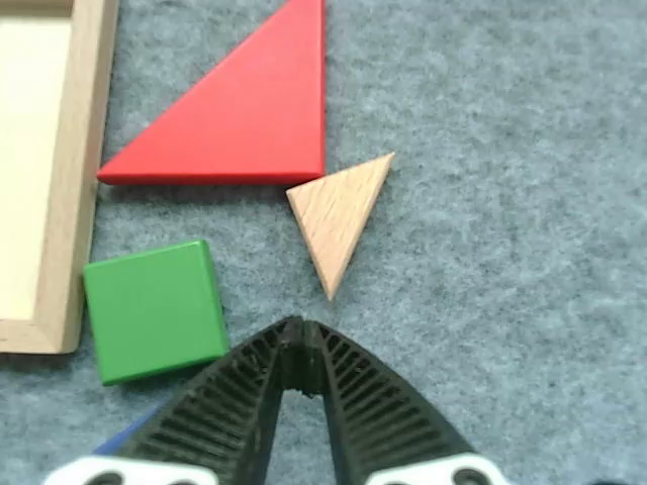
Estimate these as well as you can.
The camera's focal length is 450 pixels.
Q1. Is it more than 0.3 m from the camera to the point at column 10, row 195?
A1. No.

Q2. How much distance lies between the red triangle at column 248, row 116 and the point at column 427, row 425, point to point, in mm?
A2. Best guess: 99 mm.

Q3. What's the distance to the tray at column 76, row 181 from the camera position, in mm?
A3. Estimated at 134 mm.

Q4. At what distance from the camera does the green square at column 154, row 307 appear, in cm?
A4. Approximately 12.8 cm.

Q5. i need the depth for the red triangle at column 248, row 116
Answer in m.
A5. Estimated at 0.137 m.

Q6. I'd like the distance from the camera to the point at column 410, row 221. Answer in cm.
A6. 14.2 cm.

